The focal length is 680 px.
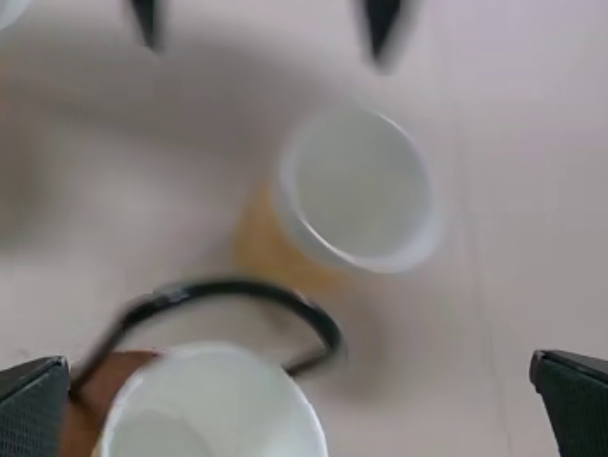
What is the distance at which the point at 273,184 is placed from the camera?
286 millimetres

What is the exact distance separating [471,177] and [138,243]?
21.5 centimetres

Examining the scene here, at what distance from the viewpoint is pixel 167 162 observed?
0.337 meters

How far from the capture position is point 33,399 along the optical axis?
0.082m

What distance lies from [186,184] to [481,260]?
0.598ft

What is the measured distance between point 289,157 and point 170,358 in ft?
0.395

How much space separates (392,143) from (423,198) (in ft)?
0.096

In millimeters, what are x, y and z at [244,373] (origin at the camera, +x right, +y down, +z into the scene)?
(-19, 47, 214)

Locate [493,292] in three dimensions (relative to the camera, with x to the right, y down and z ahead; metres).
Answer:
(0.109, 0.038, 0.405)

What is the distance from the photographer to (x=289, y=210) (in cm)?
27.5

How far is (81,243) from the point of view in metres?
0.304

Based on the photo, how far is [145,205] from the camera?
1.066 feet

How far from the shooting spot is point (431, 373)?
1.176 feet

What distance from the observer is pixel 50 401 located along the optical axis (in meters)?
0.090

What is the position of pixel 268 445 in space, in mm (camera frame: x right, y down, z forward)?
(-12, 75, 230)

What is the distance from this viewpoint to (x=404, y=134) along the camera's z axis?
310mm
